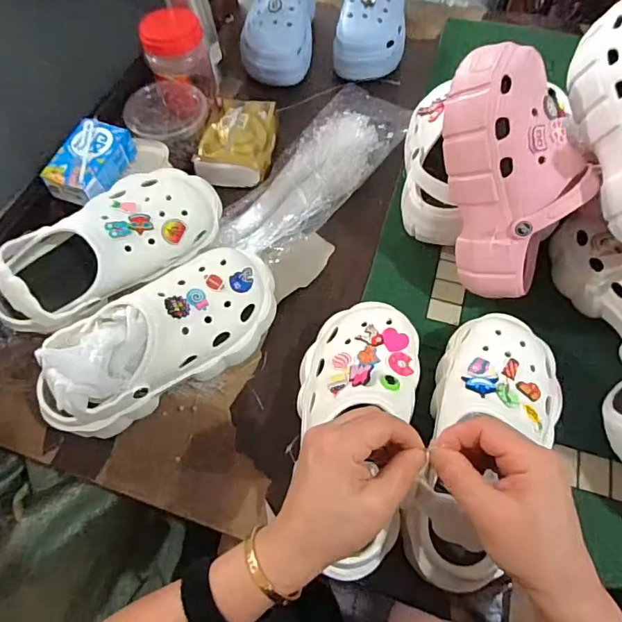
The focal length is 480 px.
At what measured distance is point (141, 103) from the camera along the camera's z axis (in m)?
0.67

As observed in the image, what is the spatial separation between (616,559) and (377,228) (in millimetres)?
446

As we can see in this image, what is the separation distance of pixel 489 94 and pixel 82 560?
0.68 meters

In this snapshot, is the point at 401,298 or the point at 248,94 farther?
the point at 248,94

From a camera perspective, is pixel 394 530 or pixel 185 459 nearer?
pixel 394 530

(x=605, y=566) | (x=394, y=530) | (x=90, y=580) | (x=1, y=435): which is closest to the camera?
(x=394, y=530)

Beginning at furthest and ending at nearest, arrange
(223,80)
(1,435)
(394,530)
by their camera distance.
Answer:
(223,80) > (1,435) > (394,530)

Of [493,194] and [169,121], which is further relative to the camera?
[169,121]

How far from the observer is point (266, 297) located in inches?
21.39

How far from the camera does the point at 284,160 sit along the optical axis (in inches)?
27.14

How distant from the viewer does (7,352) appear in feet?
1.89

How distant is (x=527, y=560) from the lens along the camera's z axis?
28.6cm

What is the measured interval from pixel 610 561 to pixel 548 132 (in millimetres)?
414

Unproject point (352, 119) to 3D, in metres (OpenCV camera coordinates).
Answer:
(0.064, -0.290, 0.725)

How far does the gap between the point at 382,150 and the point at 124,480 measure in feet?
1.79

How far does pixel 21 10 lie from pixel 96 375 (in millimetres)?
685

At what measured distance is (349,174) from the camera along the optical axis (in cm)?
67.2

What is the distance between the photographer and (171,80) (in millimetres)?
687

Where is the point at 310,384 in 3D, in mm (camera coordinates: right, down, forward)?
(0, 75, 489)

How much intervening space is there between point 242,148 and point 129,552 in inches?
21.86

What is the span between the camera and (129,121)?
667 mm

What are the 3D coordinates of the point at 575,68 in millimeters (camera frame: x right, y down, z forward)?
(271, -249, 491)

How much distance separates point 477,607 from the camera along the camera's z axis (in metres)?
0.44
